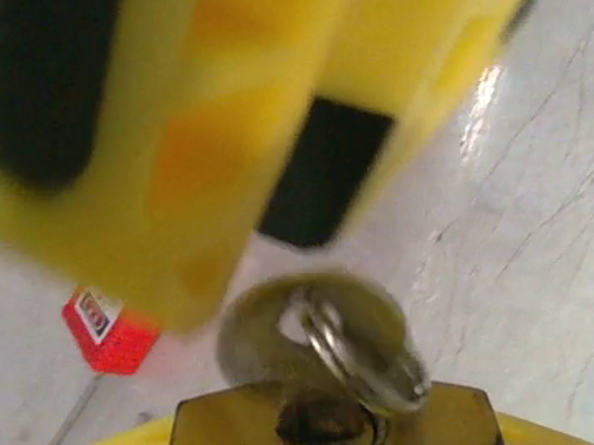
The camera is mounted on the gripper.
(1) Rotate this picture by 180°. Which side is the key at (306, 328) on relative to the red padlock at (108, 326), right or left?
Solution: left
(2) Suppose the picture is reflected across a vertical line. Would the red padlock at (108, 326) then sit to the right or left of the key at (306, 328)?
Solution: right
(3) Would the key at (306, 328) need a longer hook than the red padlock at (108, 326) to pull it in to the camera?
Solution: no
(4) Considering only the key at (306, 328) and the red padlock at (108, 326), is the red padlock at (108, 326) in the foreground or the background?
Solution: the background
